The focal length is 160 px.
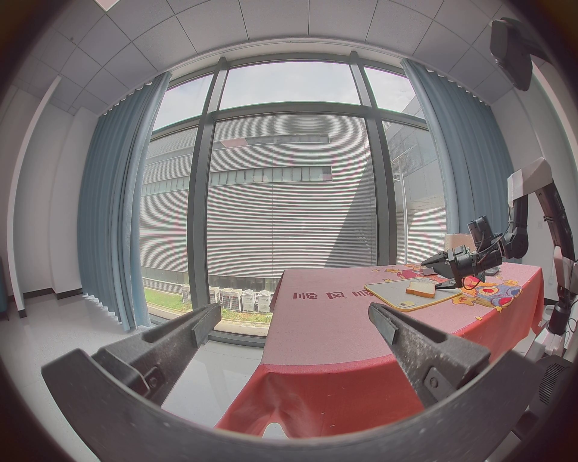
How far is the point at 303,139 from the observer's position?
3.822 ft

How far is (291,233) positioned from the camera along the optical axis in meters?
1.193

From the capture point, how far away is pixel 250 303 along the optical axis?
4.020 feet

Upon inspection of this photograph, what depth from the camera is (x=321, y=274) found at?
2.062 feet

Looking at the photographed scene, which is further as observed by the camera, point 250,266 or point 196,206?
point 250,266

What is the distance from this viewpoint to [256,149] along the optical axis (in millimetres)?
1180

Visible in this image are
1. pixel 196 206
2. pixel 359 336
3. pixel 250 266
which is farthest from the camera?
pixel 250 266

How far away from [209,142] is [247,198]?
1.989 ft

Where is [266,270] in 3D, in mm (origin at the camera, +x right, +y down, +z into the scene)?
(-176, 301, 1213)

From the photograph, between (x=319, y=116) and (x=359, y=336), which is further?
(x=319, y=116)

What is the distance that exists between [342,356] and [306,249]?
1.016m

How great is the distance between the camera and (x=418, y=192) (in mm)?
1116

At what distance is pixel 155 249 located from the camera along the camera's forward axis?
1.233 m

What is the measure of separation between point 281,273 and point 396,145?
1.500 m

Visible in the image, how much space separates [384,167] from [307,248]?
0.833m

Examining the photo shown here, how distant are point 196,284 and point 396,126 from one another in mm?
2219

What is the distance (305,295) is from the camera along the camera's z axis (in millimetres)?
414

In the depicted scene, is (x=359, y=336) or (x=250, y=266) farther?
(x=250, y=266)

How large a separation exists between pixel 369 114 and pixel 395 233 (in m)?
1.027

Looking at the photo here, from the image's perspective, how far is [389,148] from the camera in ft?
3.703

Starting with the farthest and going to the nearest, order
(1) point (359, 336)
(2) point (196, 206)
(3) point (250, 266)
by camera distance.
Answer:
(3) point (250, 266)
(2) point (196, 206)
(1) point (359, 336)

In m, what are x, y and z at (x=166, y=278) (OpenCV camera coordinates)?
(-1.173, 0.444, 1.235)

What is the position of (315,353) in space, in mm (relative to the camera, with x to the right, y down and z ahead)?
(38, 175, 191)
